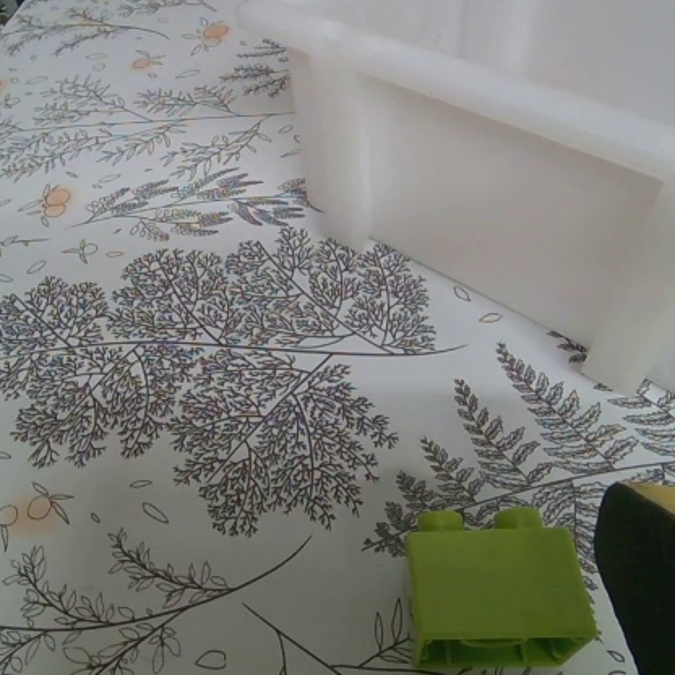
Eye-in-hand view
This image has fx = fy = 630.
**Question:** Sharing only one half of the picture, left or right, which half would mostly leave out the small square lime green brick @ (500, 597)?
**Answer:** left

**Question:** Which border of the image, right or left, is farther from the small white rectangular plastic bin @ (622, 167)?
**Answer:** left

